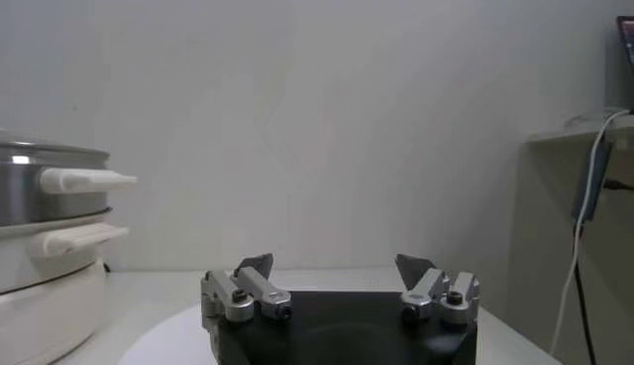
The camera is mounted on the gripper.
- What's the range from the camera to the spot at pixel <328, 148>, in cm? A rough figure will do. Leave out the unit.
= 68
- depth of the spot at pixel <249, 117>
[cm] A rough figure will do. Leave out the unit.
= 66
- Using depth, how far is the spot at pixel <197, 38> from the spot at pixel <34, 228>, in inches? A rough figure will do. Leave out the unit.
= 19
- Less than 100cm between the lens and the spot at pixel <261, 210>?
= Yes.
